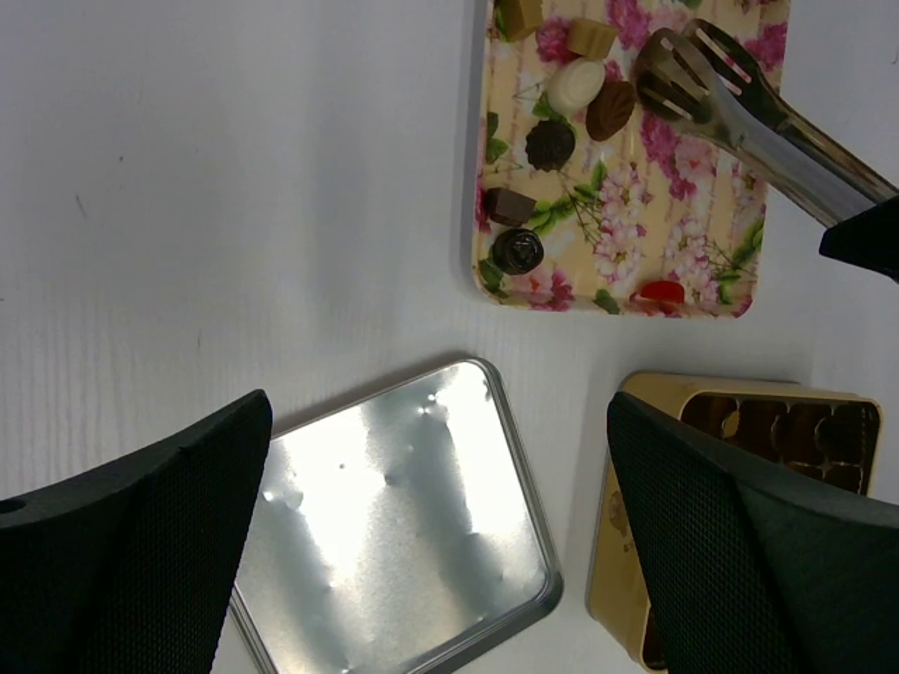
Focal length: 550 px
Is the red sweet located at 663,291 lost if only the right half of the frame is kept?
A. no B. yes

A. no

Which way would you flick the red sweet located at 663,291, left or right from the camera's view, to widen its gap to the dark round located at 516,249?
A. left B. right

B. right

